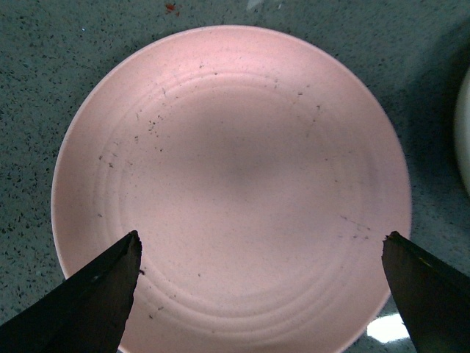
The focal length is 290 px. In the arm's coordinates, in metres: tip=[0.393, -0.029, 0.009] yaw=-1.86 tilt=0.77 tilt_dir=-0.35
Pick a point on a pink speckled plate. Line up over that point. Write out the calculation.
Pink speckled plate: at (230, 143)
Spot straight below the gripper: (234, 248)
Error right in the image ≈ -0.005 m
Error up in the image ≈ 0.074 m
Image right, in the arm's axes = (cos(yaw), sin(yaw)) = (cos(-1.86), sin(-1.86)) = (-0.285, -0.958)
Image up, in the arm's axes = (-sin(yaw), cos(yaw)) = (0.958, -0.285)
Move = error right * image right + error up * image up = -0.005 * (-0.285, -0.958) + 0.074 * (0.958, -0.285) = (0.072, -0.016) m
Target = tip + move = (0.393, -0.029) + (0.072, -0.016) = (0.465, -0.045) m
Length of the move = sqrt(0.072^2 + (-0.016)^2) = 0.074 m
Lined up before the move (within 0.02 m)? 0.074 >= 0.02, so no
